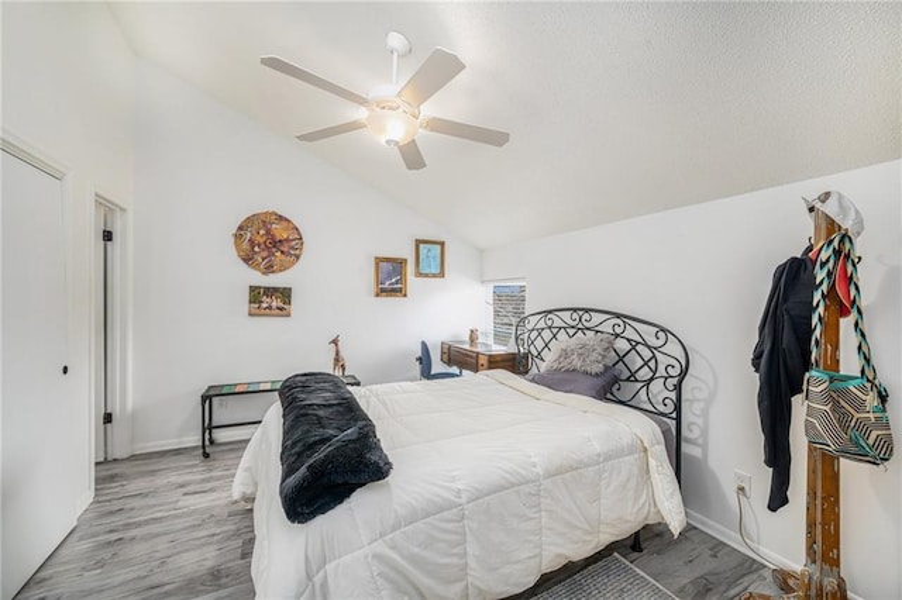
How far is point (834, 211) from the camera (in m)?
1.34
